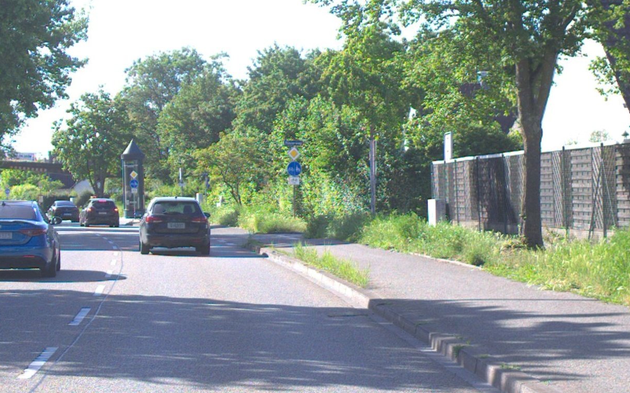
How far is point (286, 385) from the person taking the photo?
46.8 ft

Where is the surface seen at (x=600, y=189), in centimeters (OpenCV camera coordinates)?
(607, -15, 3812)

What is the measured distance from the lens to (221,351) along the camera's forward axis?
17.4 metres

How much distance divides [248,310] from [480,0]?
877 centimetres

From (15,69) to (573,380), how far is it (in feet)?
164

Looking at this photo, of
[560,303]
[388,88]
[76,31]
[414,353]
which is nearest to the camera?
[414,353]

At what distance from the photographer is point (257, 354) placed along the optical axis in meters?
17.0

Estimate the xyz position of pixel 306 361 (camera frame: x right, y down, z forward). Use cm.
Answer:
(-8, 151, 1643)

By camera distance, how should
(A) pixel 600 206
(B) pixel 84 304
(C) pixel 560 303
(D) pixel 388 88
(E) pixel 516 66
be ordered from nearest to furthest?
(C) pixel 560 303, (B) pixel 84 304, (E) pixel 516 66, (A) pixel 600 206, (D) pixel 388 88

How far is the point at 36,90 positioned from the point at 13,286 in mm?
36101

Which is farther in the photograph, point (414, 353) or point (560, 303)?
point (560, 303)

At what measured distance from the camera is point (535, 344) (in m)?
16.5

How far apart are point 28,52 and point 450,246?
28718mm

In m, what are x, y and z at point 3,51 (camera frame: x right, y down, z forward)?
(-10.15, -4.70, 57.76)

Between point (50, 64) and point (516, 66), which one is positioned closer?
point (516, 66)

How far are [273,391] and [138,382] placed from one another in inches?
53.3

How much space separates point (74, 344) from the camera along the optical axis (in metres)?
18.0

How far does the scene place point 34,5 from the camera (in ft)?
192

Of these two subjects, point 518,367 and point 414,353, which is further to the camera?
point 414,353

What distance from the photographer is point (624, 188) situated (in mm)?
36289

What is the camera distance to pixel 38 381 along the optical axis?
1435 cm

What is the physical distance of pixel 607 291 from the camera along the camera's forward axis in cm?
2195

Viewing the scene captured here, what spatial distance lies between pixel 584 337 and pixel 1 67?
4243cm
